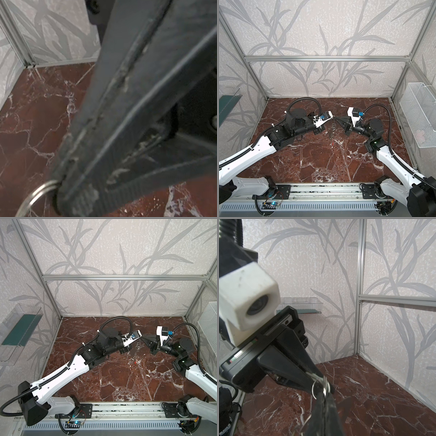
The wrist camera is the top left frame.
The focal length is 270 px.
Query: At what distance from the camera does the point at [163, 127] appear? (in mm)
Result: approx. 119 millimeters
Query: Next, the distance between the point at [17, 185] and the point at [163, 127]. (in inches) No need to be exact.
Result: approx. 19 inches
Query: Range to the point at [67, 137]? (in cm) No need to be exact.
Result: approx. 8 centimeters
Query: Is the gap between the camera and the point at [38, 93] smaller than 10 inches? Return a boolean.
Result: false
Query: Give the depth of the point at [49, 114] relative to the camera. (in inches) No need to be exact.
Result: approx. 25 inches
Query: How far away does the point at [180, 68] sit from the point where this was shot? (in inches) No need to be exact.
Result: approx. 3 inches
